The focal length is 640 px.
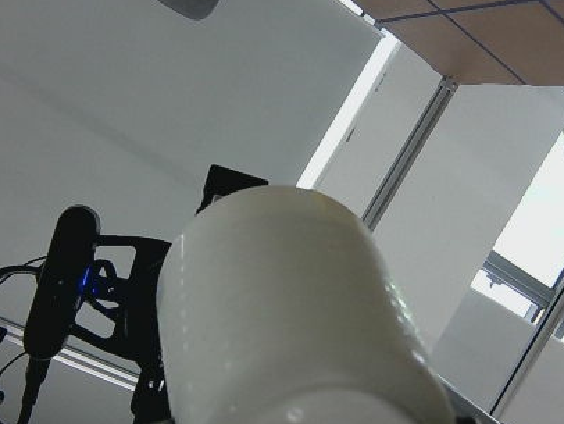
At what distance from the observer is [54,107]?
2.08m

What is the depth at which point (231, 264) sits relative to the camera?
0.15m

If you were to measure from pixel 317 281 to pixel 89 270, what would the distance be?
253mm

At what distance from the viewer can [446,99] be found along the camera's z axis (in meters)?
1.43

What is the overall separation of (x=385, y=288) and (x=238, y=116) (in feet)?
7.13

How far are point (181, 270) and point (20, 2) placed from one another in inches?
81.66

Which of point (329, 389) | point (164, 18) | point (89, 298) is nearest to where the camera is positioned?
point (329, 389)

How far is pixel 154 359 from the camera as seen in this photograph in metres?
0.30

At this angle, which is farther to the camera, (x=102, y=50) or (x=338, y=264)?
(x=102, y=50)

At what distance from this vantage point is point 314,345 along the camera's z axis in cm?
12.3

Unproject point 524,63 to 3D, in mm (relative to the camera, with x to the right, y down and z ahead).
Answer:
(438, -269, 1170)

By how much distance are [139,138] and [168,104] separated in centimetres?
15.2

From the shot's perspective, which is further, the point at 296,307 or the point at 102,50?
the point at 102,50

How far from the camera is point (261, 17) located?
2.22 metres

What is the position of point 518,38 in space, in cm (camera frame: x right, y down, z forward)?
(39.7, -29.1, 108.5)

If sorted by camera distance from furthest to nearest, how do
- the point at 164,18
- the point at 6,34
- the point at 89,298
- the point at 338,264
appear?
the point at 164,18, the point at 6,34, the point at 89,298, the point at 338,264

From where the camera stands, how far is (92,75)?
6.848ft

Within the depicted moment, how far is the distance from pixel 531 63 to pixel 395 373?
1151mm

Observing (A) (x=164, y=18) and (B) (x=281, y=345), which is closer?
(B) (x=281, y=345)

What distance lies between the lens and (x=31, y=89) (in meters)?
2.04

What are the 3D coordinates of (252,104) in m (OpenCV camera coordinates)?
(-0.107, -0.382, 2.293)

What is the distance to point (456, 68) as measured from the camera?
53.84 inches

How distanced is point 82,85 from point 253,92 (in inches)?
23.00
